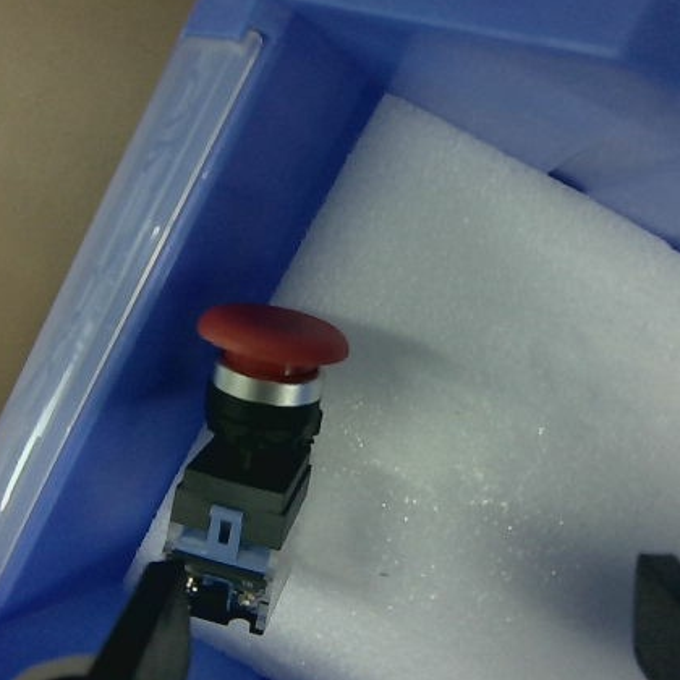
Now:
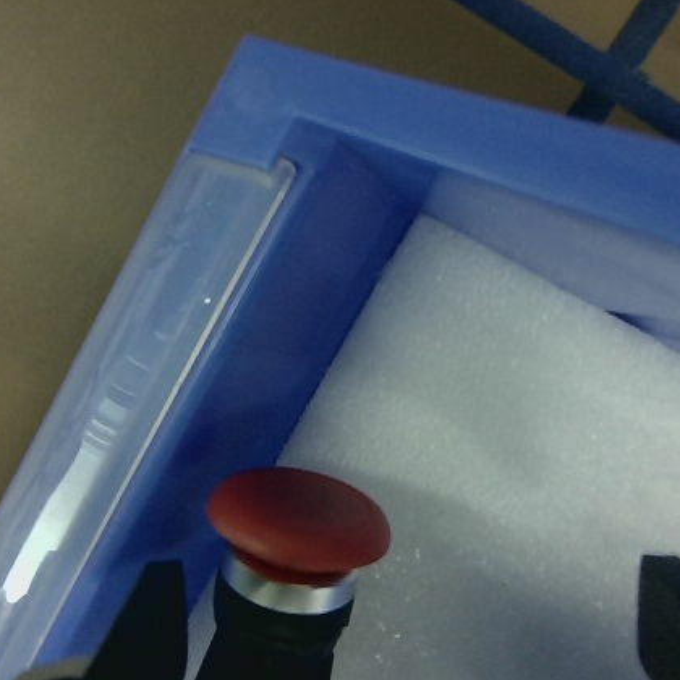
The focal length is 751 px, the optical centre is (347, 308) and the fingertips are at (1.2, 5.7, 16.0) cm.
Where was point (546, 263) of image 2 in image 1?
[494, 131]
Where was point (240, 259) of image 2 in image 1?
[218, 119]
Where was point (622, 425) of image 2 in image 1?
[561, 273]
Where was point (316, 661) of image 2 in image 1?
[287, 449]
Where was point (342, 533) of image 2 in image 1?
[308, 341]
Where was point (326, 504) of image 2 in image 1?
[296, 323]
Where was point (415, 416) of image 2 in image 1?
[381, 268]
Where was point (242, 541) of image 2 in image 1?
[224, 344]
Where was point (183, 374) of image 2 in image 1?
[175, 213]
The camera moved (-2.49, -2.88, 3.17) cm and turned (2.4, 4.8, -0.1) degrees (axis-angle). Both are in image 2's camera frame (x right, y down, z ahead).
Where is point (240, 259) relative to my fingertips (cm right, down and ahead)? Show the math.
Match in image 1: (218, 119)
Lens distortion: small
Without the rotation = (218, 119) rotated by (-2.4, -4.8, 0.1) degrees = (154, 149)
Disparity in y = 149 - 259 = -110 px
Pixels from centre = 149 - 308 = -159 px
Depth = (focal length * move down - pixels from centre * move ahead) / disparity = (751 * (-2.88) - (-159) * 3.17) / (-110) = (-2162.88 - (-504.03)) / (-110) = -1658.85 / (-110) = 15.1 cm
Right of the camera = (x - centre x) * depth / focal length = (240 - 347) * 15.1 / 751 = -2.2 cm
Down from the camera = (y - centre y) * depth / focal length = (259 - 308) * 15.1 / 751 = -1.0 cm
From the fingertips = (right, down, depth) - fingertips = (-2.2, -1.0, 15.1) - (1.2, 5.7, 16.0) = (-3.4, -6.7, -0.9) cm
Would the fingertips close on that exact spot? no
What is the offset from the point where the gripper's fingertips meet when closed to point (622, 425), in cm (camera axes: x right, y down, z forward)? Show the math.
Match in image 1: (561, 273)
Lens distortion: small
Without the rotation = (561, 273) rotated by (-2.4, -4.8, 0.1) degrees = (494, 305)
Disparity in x = 494 - 622 = -128 px
Pixels from centre = 494 - 347 = 147 px
Depth = (focal length * move right - pixels from centre * move ahead) / disparity = (751 * (-2.49) - 147 * 3.17) / (-128) = (-1869.99 - 465.99) / (-128) = -2335.98 / (-128) = 18.2 cm
Right of the camera = (x - centre x) * depth / focal length = (622 - 347) * 18.2 / 751 = 6.7 cm
Down from the camera = (y - centre y) * depth / focal length = (425 - 308) * 18.2 / 751 = 2.8 cm
From the fingertips = (right, down, depth) - fingertips = (6.7, 2.8, 18.2) - (1.2, 5.7, 16.0) = (5.5, -2.9, 2.2) cm
Would the fingertips close on that exact spot? no
